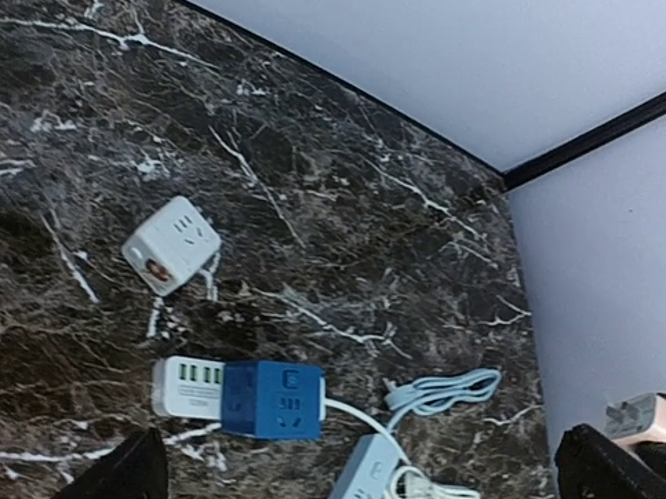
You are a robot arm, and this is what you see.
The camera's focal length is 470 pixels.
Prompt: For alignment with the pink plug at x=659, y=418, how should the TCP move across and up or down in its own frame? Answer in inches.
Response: Right: 6.8 in and down: 4.3 in

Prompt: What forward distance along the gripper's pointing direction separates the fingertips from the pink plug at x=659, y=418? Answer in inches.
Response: 3.5 in

